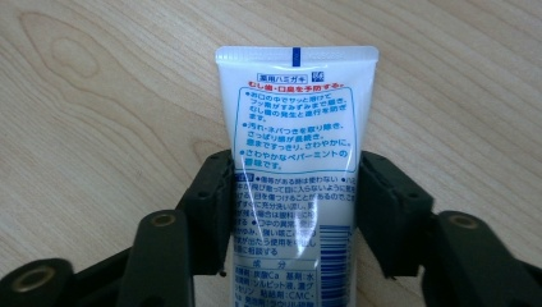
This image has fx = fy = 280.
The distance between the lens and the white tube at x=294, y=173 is 8 centimetres.
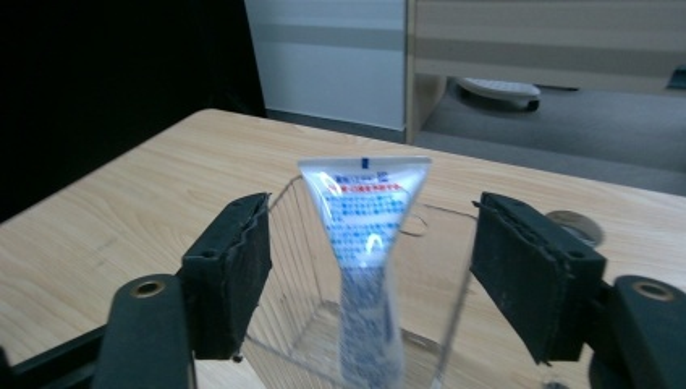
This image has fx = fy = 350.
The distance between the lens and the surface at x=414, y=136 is 142 centimetres.
